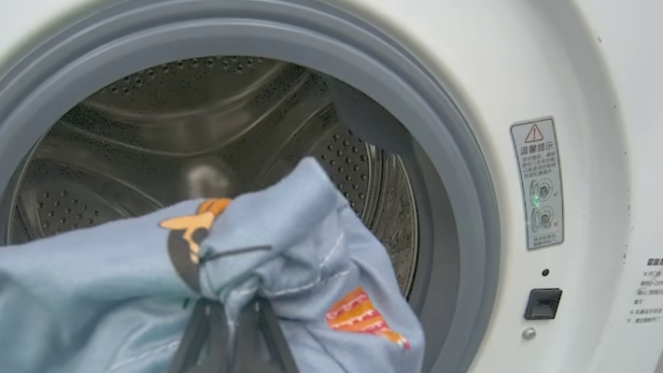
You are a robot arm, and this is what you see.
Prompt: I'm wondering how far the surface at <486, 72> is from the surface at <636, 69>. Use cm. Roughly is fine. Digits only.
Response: 8

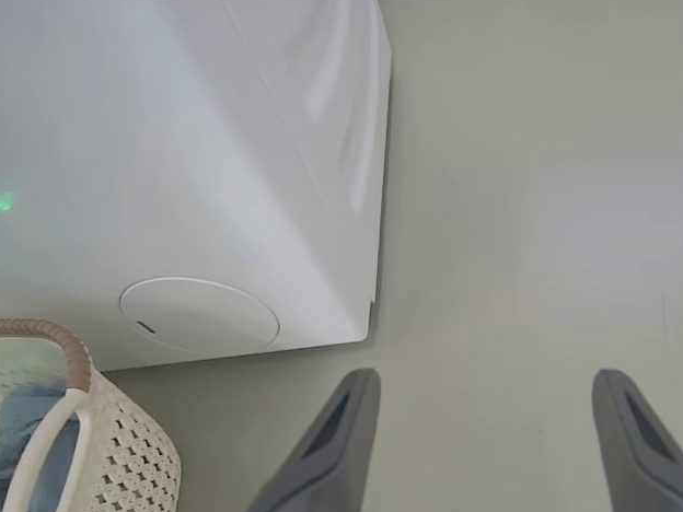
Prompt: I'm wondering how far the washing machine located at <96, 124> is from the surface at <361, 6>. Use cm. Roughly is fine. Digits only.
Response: 34

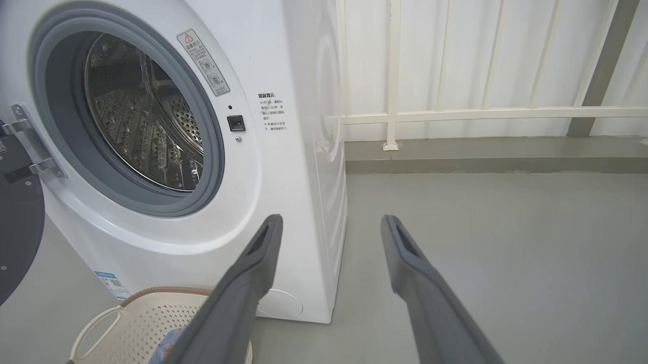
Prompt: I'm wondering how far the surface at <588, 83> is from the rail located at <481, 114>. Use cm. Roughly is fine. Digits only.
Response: 39

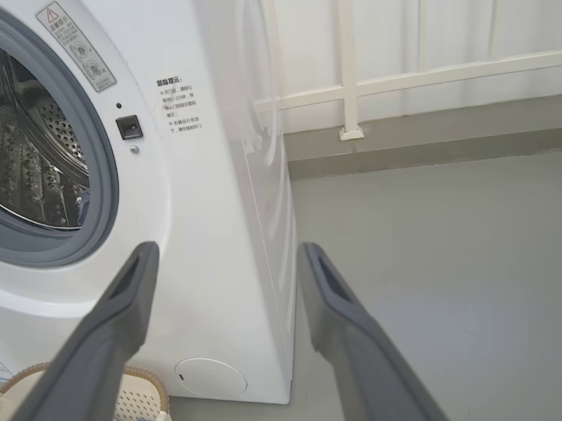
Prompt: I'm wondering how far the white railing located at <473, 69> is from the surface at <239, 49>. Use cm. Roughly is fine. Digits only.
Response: 89

